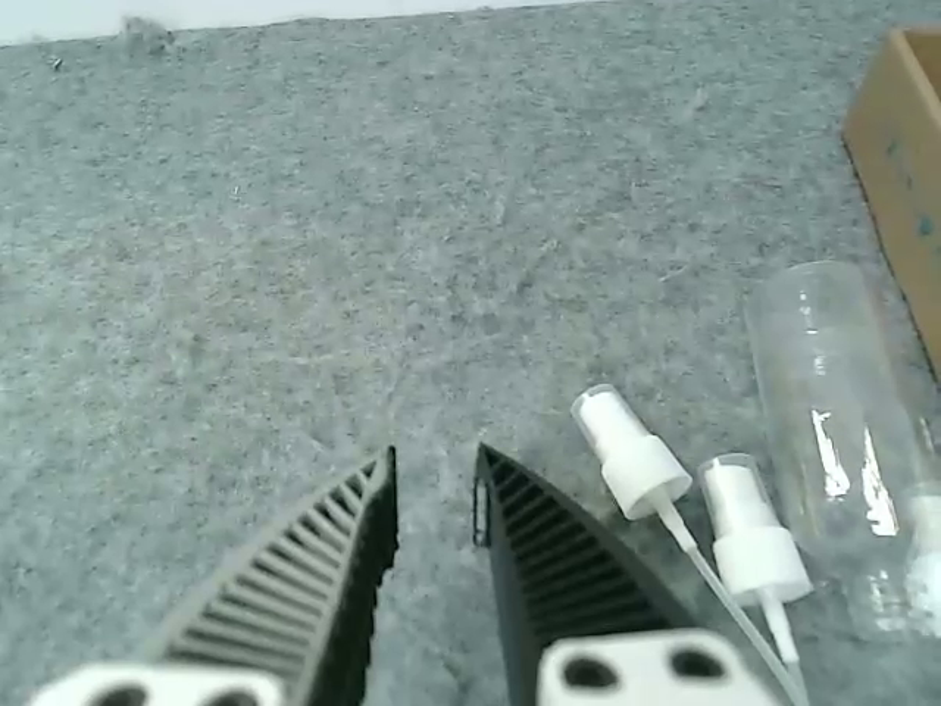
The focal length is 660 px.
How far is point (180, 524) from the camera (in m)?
0.202
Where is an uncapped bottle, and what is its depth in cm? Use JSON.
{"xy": [846, 427], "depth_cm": 19.0}
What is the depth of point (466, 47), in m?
0.313
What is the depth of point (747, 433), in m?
0.206
